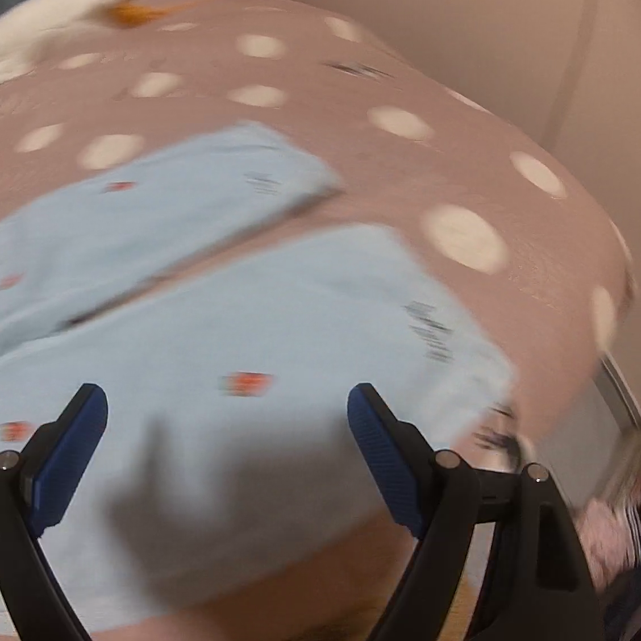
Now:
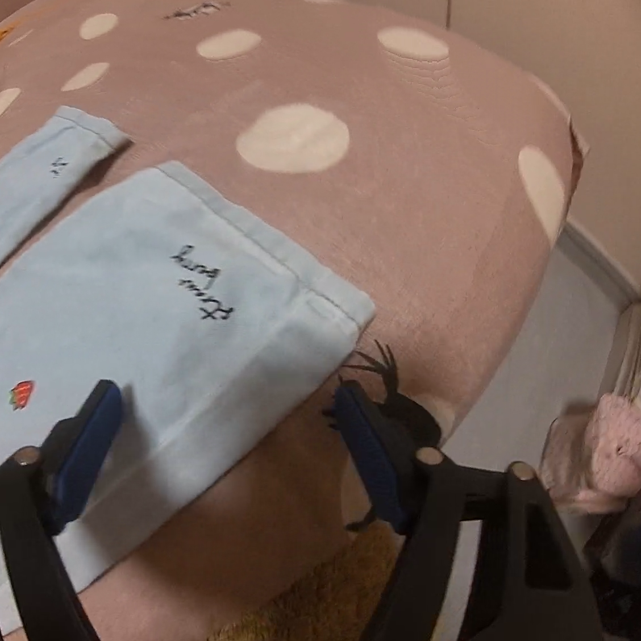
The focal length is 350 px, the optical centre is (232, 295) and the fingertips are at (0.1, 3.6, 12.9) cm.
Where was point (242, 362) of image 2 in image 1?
[453, 393]
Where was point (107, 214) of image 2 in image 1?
[344, 252]
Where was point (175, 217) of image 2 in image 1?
[404, 275]
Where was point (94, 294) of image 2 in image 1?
[337, 316]
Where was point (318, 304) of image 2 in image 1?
[492, 366]
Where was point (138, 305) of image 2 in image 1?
[380, 336]
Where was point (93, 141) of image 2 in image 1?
[309, 176]
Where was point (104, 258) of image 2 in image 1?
[346, 288]
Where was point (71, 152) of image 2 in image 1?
[282, 174]
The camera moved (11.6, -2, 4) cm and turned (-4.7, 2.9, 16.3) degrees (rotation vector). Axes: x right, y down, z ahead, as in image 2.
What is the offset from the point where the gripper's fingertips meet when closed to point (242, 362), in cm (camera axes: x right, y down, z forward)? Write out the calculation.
Match in image 1: (453, 393)
Lens distortion: too large to triangulate
Depth by eye ≈ 13.2 cm
Right of the camera = (x - centre x) * depth / focal length = (242 - 232) * 13.2 / 350 = 0.4 cm
Down from the camera = (y - centre y) * depth / focal length = (362 - 295) * 13.2 / 350 = 2.5 cm
From the fingertips = (right, down, depth) - fingertips = (0.4, 2.5, 13.2) - (0.1, 3.6, 12.9) = (0.3, -1.1, 0.3) cm
Would the fingertips close on that exact spot? maybe
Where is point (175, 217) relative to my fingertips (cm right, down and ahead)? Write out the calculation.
Match in image 1: (404, 275)
Lens distortion: too large to triangulate
Depth by eye ≈ 16.9 cm
Right of the camera = (x - centre x) * depth / focal length = (175 - 232) * 16.9 / 350 = -2.8 cm
Down from the camera = (y - centre y) * depth / focal length = (217 - 295) * 16.9 / 350 = -3.8 cm
From the fingertips = (right, down, depth) - fingertips = (-2.8, -3.8, 16.9) - (0.1, 3.6, 12.9) = (-2.9, -7.4, 4.0) cm
Would the fingertips close on that exact spot? no
